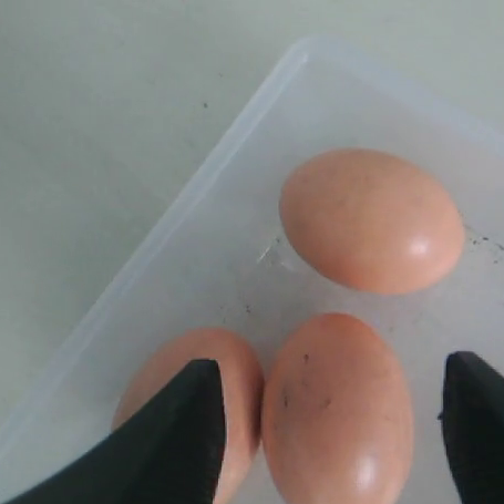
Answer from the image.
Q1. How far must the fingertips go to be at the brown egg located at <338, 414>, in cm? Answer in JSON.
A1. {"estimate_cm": 2}

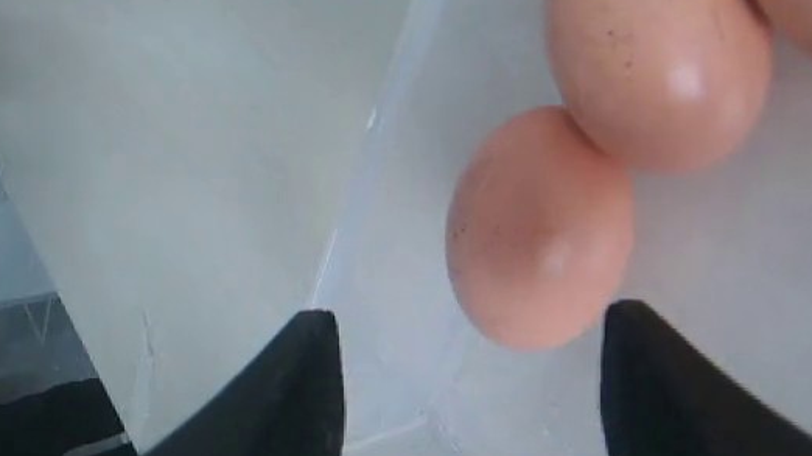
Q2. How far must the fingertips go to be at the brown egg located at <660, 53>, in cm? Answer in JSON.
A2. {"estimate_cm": 6}

